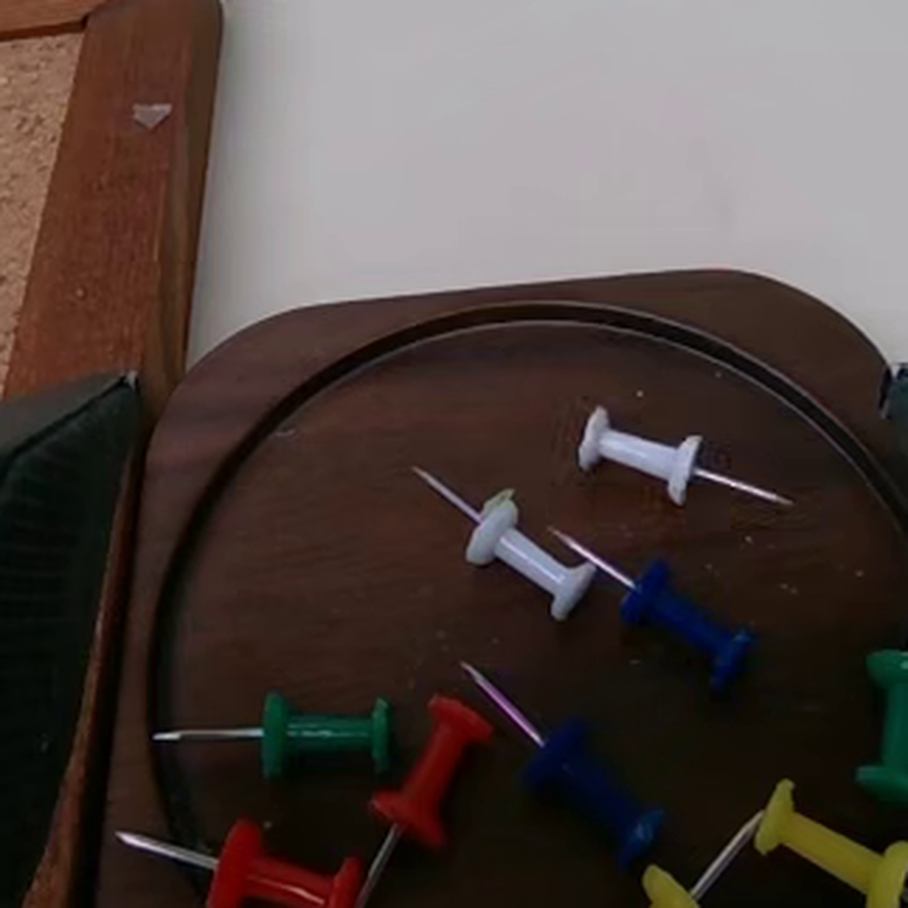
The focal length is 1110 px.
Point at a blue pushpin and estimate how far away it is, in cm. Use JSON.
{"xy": [563, 768], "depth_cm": 11.6}
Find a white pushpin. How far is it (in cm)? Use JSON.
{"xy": [493, 543], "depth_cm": 13.0}
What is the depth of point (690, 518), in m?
0.131
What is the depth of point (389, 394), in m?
0.144
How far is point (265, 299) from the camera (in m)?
0.167
